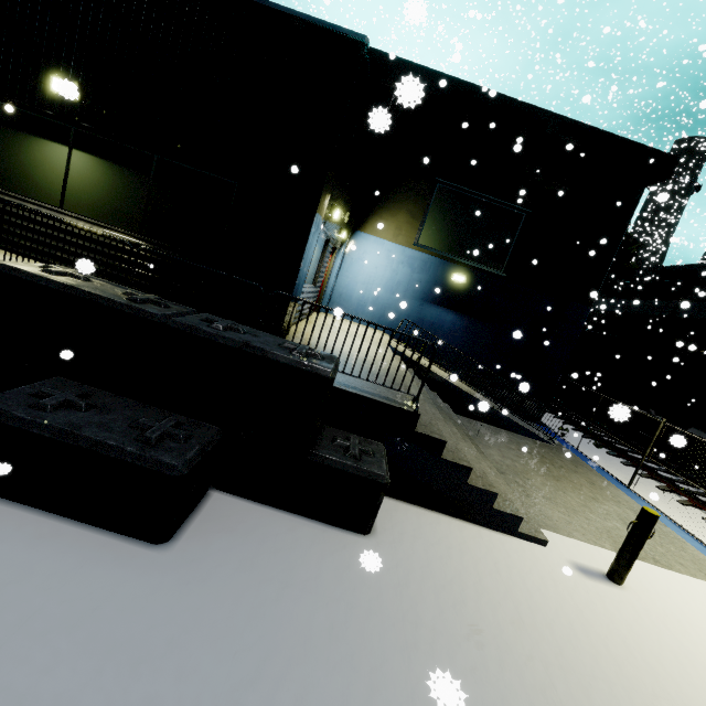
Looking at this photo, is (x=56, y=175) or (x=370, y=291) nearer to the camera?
(x=56, y=175)

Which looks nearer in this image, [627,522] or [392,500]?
[392,500]

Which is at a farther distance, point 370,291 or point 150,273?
point 370,291

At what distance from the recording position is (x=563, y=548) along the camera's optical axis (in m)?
5.45

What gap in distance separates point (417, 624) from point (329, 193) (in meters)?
6.57

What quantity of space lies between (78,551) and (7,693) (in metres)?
1.02

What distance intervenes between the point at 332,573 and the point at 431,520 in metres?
1.98

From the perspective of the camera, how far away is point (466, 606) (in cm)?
371

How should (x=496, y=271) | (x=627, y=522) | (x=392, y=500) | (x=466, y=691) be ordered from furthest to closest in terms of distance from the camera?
(x=496, y=271) > (x=627, y=522) > (x=392, y=500) > (x=466, y=691)

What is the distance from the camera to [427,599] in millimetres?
3623

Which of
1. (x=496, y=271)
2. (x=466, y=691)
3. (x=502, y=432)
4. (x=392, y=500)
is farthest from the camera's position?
(x=496, y=271)

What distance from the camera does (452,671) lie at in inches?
117

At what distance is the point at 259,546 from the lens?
11.8 feet

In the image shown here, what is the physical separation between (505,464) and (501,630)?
18.0ft

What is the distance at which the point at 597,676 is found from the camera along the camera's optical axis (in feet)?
11.1

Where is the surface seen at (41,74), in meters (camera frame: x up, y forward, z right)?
(4.67, 5.92, -5.23)

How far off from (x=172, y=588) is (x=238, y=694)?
3.13 feet

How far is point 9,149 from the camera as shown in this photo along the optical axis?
627cm

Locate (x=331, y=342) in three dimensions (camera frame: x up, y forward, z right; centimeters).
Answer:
(25, 827, -50)

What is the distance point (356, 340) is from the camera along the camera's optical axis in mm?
9945

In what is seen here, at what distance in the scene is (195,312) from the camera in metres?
4.72

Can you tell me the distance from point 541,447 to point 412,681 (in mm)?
9987

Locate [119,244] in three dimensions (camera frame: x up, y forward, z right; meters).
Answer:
(1.96, 6.38, -4.22)
